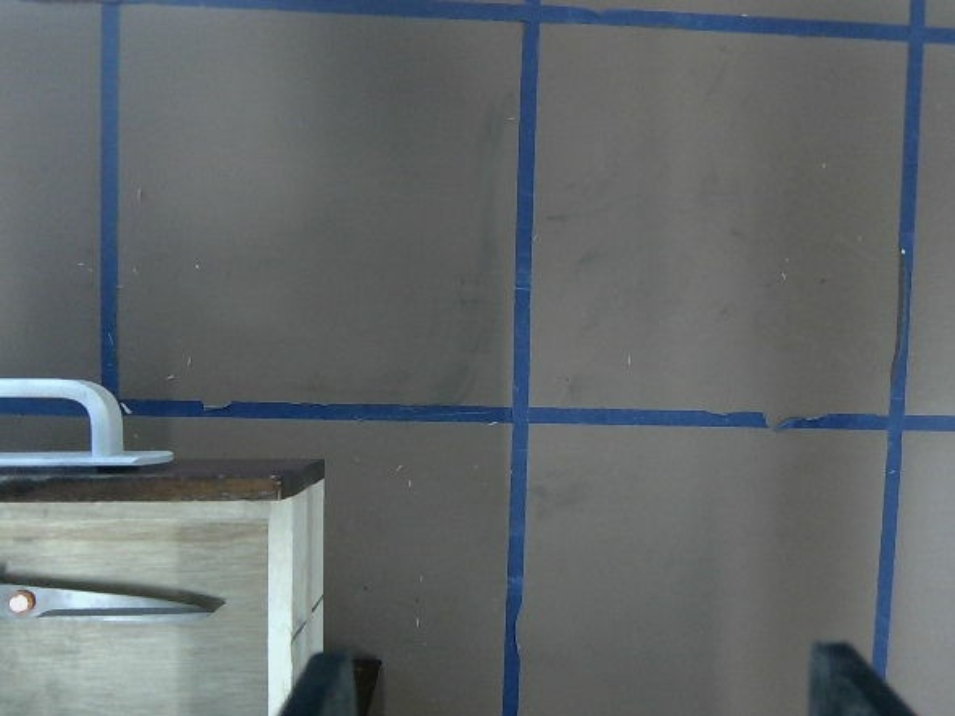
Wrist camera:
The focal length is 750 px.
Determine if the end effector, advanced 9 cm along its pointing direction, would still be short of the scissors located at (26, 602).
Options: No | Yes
Yes
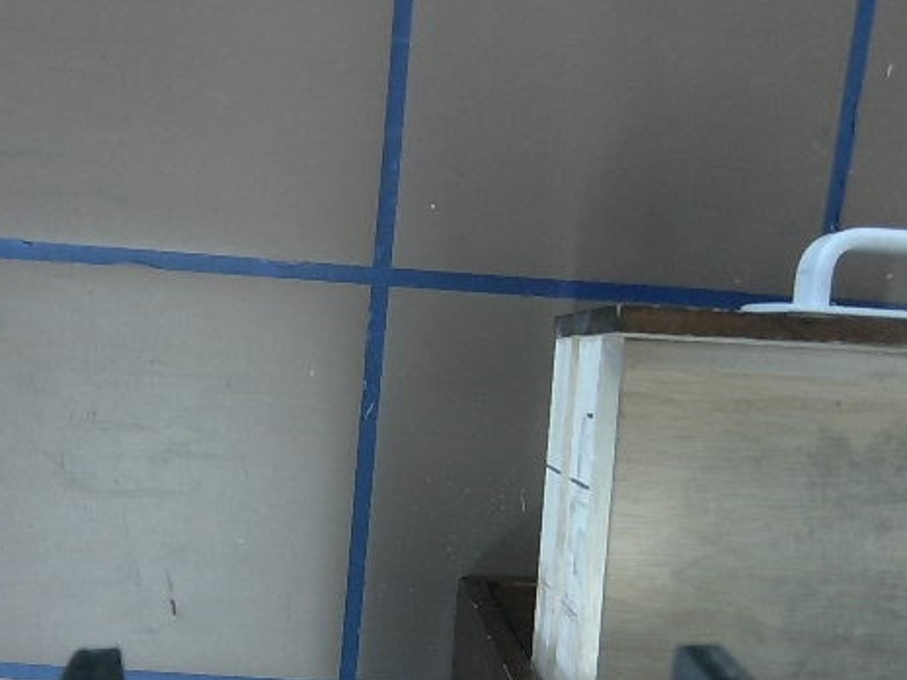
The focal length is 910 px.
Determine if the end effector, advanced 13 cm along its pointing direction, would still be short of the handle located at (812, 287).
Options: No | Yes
Yes
